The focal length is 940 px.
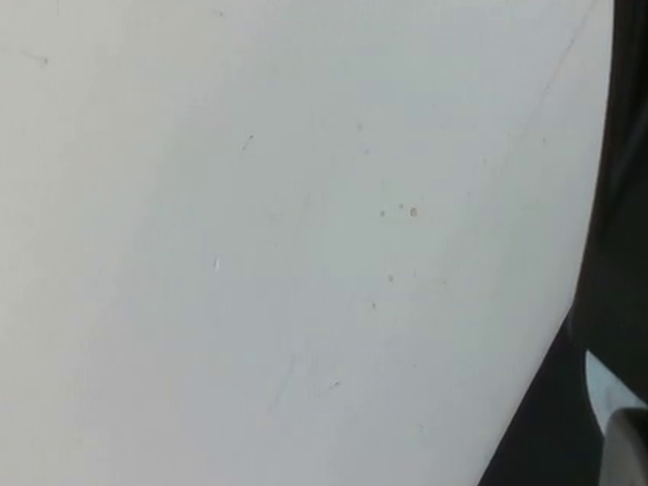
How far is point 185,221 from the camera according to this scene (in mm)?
505

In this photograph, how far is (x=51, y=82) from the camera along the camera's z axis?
46.3 cm

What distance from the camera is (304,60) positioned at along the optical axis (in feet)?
1.705

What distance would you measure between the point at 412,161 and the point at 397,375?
0.134 metres

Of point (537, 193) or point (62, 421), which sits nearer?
point (62, 421)

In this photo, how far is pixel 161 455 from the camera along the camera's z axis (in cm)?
52.1

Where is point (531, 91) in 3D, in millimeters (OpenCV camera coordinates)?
(131, -96, 592)

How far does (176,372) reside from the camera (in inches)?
20.33

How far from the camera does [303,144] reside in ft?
1.731

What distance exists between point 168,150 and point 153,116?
1.9 centimetres

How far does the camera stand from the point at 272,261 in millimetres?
531

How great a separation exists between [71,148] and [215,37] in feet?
0.311

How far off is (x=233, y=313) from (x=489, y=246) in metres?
0.176

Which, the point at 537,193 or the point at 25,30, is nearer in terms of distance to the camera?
the point at 25,30

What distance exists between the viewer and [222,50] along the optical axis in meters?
0.498

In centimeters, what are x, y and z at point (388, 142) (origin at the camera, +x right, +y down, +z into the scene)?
(3.8, -5.9, 55.2)

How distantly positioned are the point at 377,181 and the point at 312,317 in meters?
0.089

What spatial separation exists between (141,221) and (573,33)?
11.86 inches

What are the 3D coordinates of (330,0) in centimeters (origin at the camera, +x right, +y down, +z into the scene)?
(0.4, -13.5, 52.1)

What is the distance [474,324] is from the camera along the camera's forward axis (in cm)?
60.2
